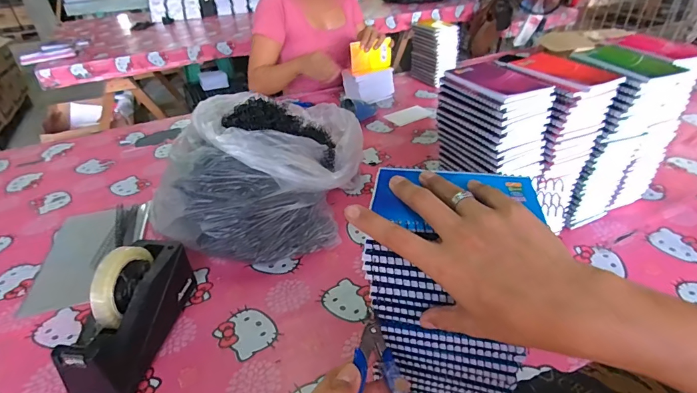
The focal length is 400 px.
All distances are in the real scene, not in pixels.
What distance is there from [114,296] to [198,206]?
17.9cm

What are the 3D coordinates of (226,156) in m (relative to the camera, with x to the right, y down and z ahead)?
(-0.194, -0.063, 0.630)

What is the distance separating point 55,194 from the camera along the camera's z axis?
0.911 meters

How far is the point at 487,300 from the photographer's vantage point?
0.836 feet

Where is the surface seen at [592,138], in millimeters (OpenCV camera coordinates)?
(369, -88, 597)

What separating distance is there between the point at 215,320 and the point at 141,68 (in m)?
1.868

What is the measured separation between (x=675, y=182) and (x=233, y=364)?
0.939 metres

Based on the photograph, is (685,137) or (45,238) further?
(685,137)

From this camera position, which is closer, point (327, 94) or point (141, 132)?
point (141, 132)

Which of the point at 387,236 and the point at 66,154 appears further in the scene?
the point at 66,154

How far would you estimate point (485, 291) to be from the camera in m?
0.255

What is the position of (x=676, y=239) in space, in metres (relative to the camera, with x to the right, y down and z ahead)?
(0.575, 0.075, 0.695)

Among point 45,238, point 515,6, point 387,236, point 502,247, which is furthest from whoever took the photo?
point 515,6

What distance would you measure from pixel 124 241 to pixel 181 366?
0.323 meters

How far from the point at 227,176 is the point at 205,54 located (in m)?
1.763

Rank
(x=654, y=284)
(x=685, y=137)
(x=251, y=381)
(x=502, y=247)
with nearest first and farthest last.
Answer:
(x=502, y=247)
(x=251, y=381)
(x=654, y=284)
(x=685, y=137)

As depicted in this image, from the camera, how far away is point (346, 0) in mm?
1355

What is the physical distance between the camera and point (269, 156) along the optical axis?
62.8 centimetres

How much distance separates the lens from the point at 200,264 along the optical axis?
694 millimetres

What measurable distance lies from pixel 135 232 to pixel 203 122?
0.287 metres

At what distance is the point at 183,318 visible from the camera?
60.0cm

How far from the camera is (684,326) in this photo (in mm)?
231

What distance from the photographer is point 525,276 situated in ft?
0.806
